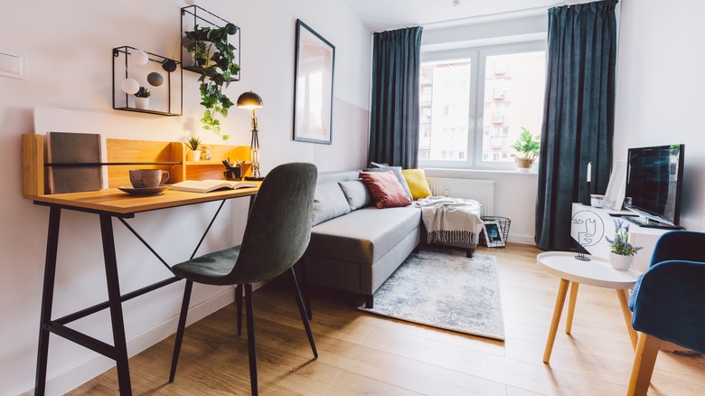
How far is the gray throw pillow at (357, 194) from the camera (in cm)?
317.8
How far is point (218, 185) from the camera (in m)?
1.544
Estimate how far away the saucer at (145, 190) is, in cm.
129.8
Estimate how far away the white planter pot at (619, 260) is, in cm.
161.7
